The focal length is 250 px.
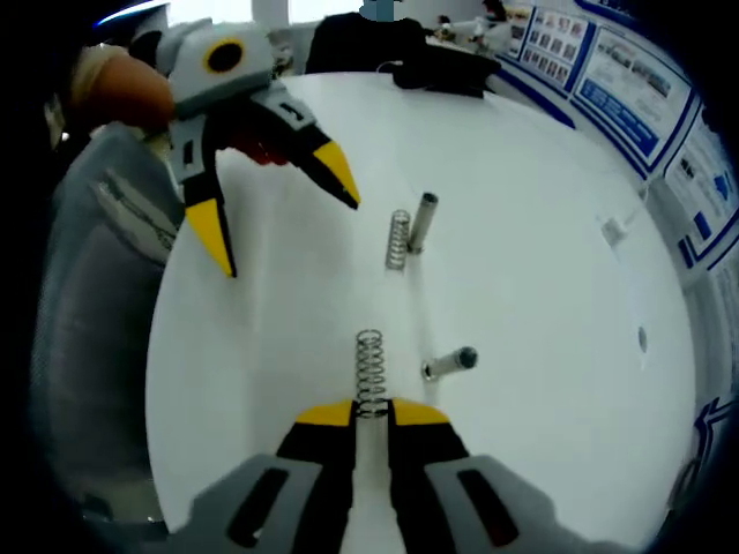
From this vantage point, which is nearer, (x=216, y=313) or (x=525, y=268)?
(x=216, y=313)

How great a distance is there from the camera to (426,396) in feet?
0.492

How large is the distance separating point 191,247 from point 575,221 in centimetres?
47.4

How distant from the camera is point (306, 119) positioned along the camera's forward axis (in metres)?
0.140

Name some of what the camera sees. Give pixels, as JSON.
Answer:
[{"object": "spring", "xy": [367, 372]}]

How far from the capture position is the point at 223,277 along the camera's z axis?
0.177m

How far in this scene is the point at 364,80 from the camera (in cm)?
40.4

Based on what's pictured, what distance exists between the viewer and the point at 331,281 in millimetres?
183

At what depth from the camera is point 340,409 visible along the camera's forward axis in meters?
0.087

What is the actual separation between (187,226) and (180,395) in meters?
0.170

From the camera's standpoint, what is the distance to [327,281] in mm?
182

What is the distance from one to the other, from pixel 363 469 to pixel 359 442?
2.0 centimetres

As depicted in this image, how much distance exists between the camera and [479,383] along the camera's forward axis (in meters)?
0.155

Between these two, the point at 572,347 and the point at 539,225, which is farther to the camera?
the point at 539,225

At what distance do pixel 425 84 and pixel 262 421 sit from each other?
23.81 inches

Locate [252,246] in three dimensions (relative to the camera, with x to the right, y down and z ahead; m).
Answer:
(-0.105, -0.034, 0.191)

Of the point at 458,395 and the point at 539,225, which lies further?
the point at 539,225

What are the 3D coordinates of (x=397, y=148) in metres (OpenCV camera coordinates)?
(0.030, -0.170, 0.267)
